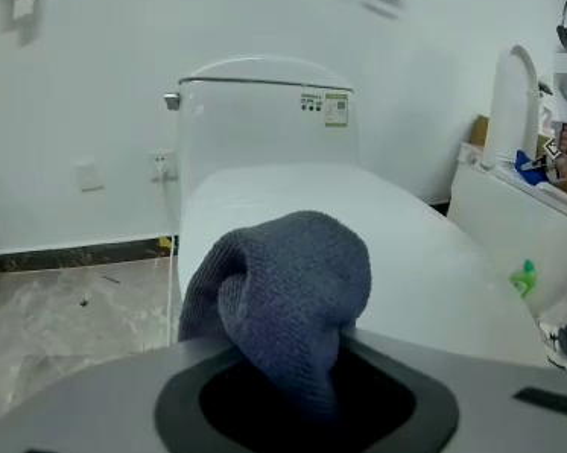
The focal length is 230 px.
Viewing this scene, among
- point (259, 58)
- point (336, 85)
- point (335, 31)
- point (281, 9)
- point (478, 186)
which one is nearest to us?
point (259, 58)

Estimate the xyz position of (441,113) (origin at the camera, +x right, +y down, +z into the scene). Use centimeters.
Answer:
(75.8, -54.8, 88.5)

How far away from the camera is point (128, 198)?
2.288 ft

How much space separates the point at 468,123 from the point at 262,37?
45.83 inches

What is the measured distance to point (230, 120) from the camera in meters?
0.402

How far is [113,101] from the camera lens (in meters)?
0.535

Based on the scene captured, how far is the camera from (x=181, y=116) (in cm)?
37.5

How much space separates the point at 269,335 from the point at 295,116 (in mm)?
458

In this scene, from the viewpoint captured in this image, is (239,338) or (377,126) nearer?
(239,338)

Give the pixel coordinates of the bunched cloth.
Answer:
(286, 280)

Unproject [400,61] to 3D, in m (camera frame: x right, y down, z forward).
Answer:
(0.451, -0.649, 0.706)

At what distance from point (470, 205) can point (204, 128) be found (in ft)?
3.300

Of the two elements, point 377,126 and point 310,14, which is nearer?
point 310,14

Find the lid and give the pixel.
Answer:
(438, 263)

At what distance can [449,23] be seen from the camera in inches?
25.40

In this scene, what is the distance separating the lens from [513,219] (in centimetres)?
59.7

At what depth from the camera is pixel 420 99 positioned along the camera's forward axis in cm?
81.8

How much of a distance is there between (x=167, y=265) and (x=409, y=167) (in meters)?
1.146

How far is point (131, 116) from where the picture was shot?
0.577m
